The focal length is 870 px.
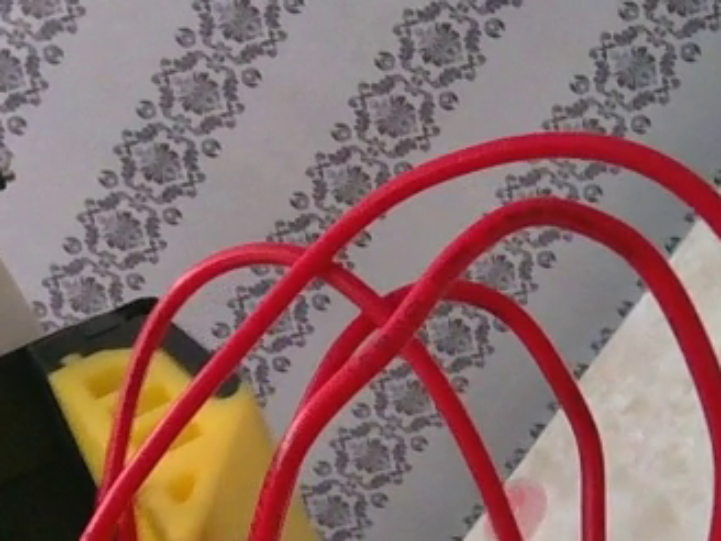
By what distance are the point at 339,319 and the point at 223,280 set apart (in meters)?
0.098

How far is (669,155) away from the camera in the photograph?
27.47 inches

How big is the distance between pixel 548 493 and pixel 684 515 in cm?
13.4

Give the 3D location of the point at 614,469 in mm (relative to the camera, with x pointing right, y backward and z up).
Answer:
(152, -540, -121)

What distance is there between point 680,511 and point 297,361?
31.9cm

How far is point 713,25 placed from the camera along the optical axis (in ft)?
2.237

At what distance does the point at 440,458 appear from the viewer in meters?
0.725

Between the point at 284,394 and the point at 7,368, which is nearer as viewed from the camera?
the point at 7,368

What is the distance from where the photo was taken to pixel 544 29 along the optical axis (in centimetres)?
66.8

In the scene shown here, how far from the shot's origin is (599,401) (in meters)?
0.600

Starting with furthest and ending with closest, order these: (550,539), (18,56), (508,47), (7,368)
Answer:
(508,47) > (18,56) > (550,539) > (7,368)

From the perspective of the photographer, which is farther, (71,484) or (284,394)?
(284,394)

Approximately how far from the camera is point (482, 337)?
0.709 meters

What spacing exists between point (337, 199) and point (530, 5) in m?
0.195

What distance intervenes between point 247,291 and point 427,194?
157 millimetres

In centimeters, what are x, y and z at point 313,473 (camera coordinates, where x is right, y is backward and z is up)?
(-4.0, -71.6, -17.0)

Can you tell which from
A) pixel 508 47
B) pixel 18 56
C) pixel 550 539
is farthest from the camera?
pixel 508 47

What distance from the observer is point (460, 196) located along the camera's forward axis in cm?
68.4

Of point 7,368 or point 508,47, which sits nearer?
point 7,368

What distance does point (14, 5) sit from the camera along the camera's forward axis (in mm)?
617

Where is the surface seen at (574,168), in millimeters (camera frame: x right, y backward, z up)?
(159, -691, 76)

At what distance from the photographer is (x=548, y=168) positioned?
0.688 metres

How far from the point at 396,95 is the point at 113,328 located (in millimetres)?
520
